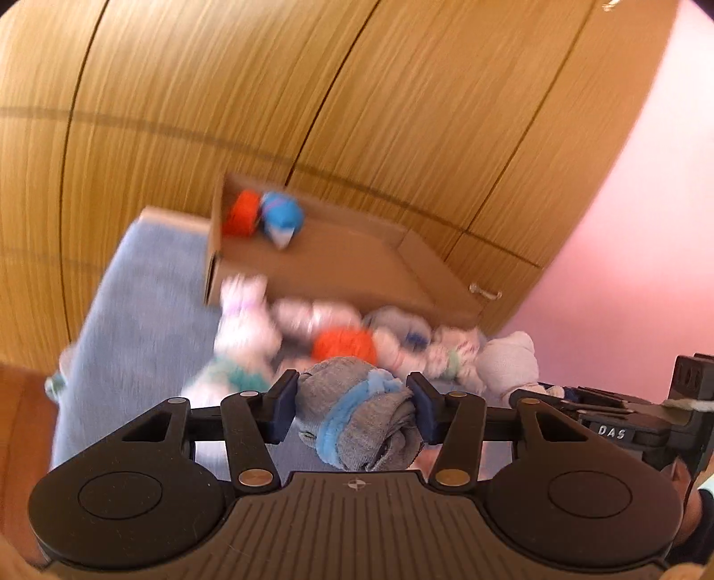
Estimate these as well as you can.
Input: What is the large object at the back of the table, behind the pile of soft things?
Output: It is an open brown box.
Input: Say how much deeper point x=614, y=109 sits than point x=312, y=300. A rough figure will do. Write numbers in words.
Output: two hundred forty-seven millimetres
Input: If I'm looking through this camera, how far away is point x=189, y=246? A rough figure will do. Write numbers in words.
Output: three hundred thirty-nine millimetres
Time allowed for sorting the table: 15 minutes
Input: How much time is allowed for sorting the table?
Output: 15 minutes
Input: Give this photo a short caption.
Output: Gripper holding a soft bundle over a table
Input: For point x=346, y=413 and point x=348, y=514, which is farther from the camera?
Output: point x=346, y=413
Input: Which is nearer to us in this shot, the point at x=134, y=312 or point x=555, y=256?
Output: the point at x=134, y=312
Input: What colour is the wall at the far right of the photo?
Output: The wall at the far right is pink.
